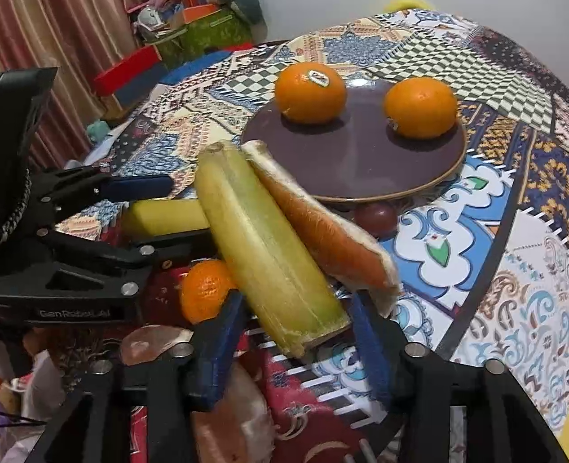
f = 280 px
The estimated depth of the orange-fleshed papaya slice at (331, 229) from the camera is 11.6 cm.
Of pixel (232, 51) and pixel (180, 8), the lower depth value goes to pixel (232, 51).
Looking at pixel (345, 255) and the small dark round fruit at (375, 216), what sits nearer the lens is pixel (345, 255).
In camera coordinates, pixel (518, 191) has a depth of 14.9 cm.
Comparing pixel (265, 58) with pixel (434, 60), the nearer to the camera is pixel (434, 60).
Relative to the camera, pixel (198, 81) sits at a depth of 38.7 cm.
